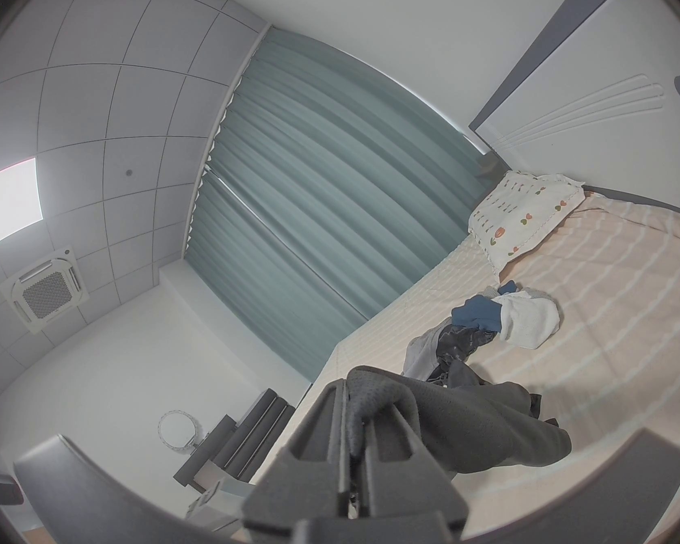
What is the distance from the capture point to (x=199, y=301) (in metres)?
2.765

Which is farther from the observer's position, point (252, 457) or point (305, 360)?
point (305, 360)

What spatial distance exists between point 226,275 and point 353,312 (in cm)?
183.4

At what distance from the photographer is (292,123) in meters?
1.577

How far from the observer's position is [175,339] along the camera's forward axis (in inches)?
97.64

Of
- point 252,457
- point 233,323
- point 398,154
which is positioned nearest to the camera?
point 398,154

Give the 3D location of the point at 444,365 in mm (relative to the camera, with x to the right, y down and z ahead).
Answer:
(304, 272, 540)

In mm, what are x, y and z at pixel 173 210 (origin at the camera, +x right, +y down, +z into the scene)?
(-2107, -769, 2188)

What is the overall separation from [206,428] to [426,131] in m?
3.851

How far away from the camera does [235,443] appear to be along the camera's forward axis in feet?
6.073

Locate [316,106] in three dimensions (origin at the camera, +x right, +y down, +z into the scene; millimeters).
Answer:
(-206, -1363, 1448)

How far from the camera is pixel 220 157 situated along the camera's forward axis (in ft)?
6.496

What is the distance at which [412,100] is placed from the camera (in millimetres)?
1209

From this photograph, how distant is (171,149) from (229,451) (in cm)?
325.3

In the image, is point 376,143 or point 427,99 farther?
point 376,143

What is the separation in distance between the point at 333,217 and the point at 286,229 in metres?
0.524

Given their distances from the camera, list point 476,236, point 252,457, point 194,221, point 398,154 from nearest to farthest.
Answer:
point 476,236 < point 398,154 < point 252,457 < point 194,221

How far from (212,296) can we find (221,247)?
36.27 inches

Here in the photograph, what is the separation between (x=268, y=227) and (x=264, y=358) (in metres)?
1.913

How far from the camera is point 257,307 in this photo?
2685 millimetres

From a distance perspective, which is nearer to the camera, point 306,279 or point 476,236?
point 476,236

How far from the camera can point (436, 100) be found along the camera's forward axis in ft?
3.260

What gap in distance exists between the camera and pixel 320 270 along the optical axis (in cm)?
205.9
